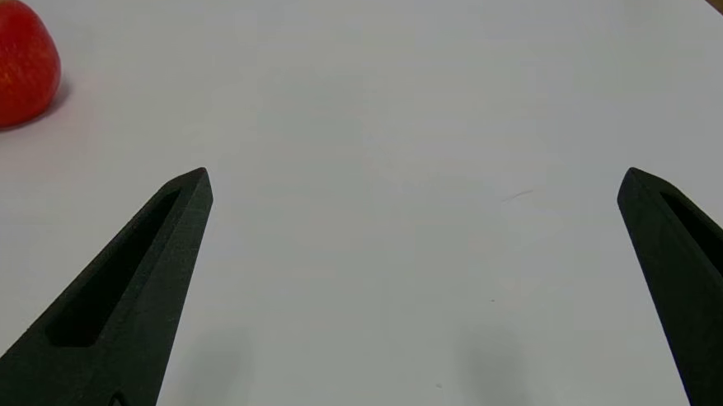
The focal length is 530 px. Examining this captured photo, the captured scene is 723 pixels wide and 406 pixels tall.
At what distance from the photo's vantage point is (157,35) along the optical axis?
442 millimetres

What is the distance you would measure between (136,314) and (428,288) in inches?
6.51

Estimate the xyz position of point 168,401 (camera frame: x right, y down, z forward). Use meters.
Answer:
(-0.075, 0.077, 0.205)

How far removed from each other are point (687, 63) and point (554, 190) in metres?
0.18

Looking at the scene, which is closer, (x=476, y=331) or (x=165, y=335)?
(x=165, y=335)

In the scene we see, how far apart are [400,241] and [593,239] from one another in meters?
0.10

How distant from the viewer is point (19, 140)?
33.5cm

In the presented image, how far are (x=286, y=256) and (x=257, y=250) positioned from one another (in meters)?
0.01

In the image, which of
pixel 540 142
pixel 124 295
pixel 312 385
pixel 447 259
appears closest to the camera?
pixel 124 295

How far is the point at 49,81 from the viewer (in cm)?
34.2

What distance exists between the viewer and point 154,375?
0.10 m

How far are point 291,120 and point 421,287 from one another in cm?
15.4

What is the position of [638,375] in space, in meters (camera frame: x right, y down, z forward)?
(0.109, 0.068, 0.207)

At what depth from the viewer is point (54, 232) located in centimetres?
27.3

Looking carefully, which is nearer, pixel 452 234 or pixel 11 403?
pixel 11 403

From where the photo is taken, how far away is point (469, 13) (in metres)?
0.45

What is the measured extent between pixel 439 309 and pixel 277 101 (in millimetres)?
194

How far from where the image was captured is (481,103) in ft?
1.15

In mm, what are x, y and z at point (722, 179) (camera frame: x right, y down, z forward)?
(197, -13, 288)

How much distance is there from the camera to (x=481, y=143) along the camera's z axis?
1.042 ft

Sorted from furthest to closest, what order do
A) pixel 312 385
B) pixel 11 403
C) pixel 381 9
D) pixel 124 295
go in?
pixel 381 9
pixel 312 385
pixel 124 295
pixel 11 403

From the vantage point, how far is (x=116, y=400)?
8.3cm

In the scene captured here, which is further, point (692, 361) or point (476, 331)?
point (476, 331)
